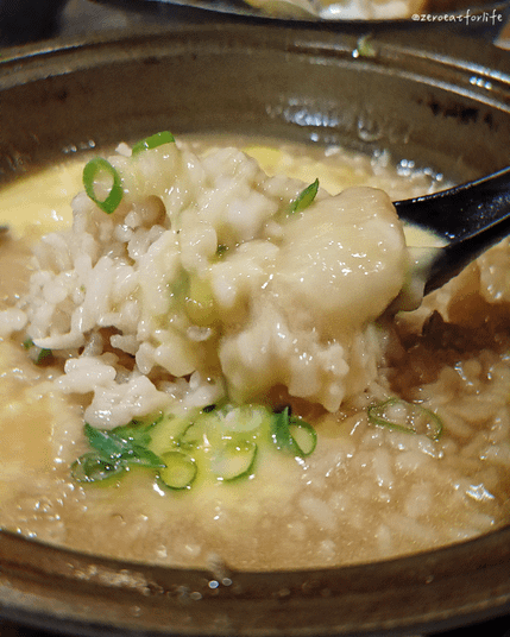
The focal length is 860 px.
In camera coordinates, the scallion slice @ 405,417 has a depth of 16cm.
